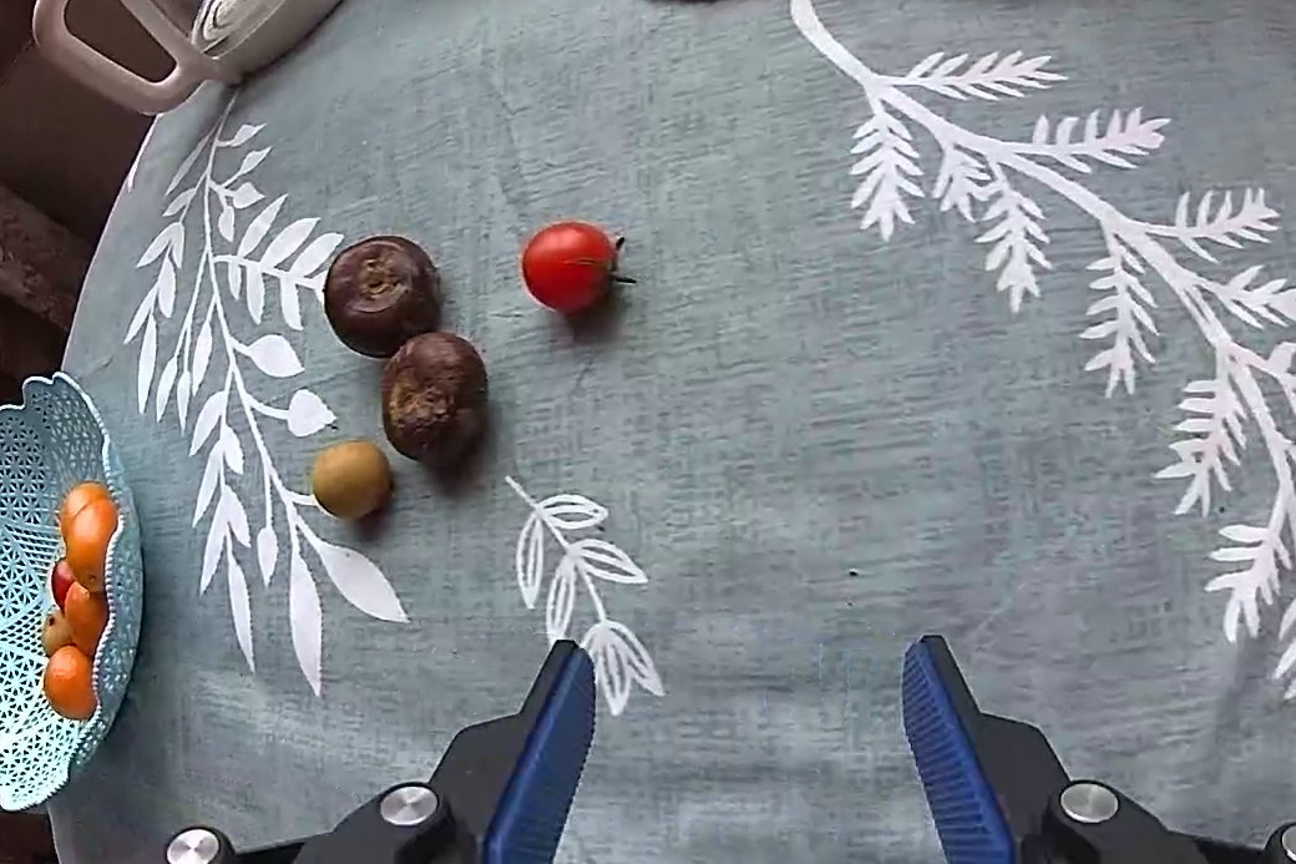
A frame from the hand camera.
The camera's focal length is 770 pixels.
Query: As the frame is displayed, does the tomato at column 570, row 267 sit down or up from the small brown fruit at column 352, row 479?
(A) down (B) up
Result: B
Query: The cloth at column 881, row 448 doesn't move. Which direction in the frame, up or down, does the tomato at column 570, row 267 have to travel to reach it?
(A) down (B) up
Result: A
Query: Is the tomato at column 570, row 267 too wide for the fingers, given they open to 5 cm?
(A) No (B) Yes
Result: A
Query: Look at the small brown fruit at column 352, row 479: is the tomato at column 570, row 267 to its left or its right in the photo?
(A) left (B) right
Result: B
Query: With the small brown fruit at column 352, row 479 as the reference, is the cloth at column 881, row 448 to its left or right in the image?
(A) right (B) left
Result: A
